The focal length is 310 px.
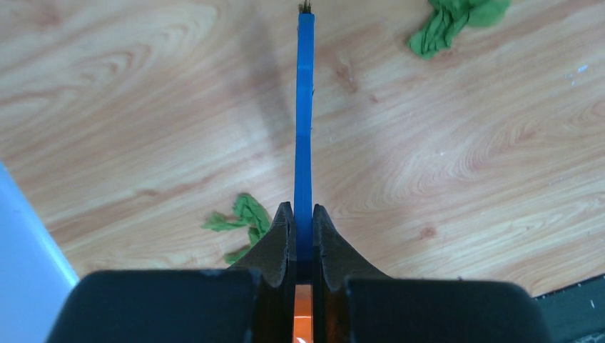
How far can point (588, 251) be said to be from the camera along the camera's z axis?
0.312 metres

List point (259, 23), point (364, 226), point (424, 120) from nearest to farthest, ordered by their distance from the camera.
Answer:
point (259, 23) < point (424, 120) < point (364, 226)

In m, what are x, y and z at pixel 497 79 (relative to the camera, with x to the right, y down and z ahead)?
(0.169, -0.084, 0.271)

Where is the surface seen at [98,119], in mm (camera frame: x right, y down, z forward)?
(-189, -49, 276)

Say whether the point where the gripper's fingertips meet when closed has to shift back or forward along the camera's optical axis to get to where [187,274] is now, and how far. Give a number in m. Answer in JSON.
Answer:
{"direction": "back", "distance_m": 0.116}

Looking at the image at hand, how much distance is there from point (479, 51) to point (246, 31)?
202 millimetres

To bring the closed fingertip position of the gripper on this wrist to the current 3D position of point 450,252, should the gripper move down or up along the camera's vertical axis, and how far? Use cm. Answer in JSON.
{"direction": "down", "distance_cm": 6.2}

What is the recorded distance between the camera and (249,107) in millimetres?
275

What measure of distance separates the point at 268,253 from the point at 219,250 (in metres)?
0.240

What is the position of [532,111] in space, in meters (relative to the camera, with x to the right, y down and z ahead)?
(0.205, -0.057, 0.279)

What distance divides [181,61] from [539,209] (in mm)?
364

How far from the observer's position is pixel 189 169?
288mm

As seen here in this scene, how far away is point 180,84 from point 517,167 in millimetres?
320

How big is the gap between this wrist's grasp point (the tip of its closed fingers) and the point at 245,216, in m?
0.154

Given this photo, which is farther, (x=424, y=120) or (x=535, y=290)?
(x=535, y=290)

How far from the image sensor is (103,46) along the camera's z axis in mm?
261

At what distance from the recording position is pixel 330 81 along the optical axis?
0.271 m

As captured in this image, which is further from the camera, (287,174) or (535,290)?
(535,290)

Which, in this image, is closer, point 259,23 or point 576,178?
point 259,23

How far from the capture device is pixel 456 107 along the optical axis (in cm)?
27.7

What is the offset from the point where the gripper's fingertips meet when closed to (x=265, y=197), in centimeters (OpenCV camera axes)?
(-4.0, 0.5, 14.5)

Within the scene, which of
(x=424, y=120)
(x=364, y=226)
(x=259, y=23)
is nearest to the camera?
(x=259, y=23)

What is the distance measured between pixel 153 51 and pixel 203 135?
8.2 centimetres

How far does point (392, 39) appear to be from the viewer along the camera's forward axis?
10.36 inches

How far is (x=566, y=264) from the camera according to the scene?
315 mm

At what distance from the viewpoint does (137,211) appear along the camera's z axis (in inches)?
11.67

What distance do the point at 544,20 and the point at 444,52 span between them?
8.7 centimetres
